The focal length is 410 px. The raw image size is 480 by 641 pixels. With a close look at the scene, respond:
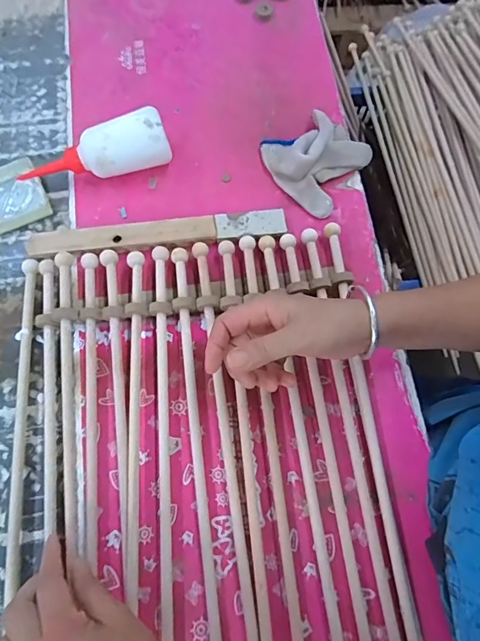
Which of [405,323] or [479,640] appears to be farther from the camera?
[405,323]

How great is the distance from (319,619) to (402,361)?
259 millimetres

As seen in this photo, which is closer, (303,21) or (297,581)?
(297,581)

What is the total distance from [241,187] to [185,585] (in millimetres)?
437

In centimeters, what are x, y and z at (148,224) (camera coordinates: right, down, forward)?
(-10.4, -10.9, 46.9)

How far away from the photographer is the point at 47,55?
0.56 metres

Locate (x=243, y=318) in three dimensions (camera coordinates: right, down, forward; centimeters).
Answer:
(0.3, -0.2, 36.5)

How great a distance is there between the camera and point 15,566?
1.262 ft

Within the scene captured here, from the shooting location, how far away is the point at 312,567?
0.39m

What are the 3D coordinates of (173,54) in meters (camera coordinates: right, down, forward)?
(-0.092, -0.366, 0.567)

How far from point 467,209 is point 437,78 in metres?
0.28

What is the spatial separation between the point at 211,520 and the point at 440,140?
77.2 centimetres

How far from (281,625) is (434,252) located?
623 millimetres

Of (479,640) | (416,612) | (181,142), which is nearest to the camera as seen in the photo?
(479,640)

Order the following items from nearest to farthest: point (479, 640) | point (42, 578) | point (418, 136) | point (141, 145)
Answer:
point (479, 640)
point (42, 578)
point (141, 145)
point (418, 136)

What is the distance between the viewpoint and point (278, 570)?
390 millimetres

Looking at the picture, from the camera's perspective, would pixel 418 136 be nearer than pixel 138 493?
No

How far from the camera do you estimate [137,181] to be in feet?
1.67

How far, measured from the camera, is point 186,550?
1.288 feet

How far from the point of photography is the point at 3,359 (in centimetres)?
44.5

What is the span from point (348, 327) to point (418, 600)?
0.27 meters

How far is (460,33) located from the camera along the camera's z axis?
780mm

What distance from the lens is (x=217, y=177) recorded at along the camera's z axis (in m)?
0.52
